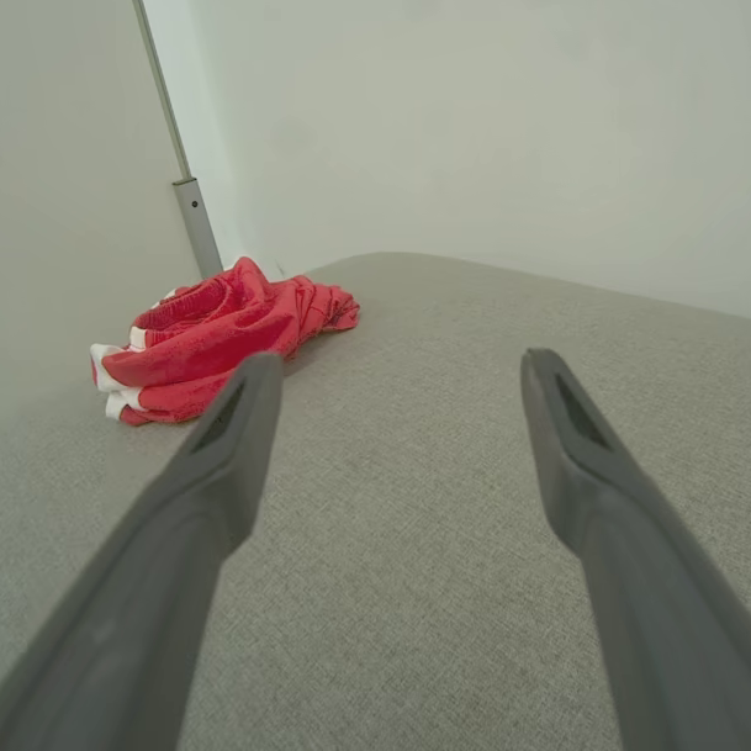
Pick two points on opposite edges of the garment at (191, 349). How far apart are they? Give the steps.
True size ≈ 16.2 cm
Edge pixels: (108, 397), (311, 282)
Size in pixels = √((311 - 108)² + (397 - 282)²) = 233 px
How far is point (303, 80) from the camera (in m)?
0.898
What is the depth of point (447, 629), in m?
0.230
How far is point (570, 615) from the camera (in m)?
0.224
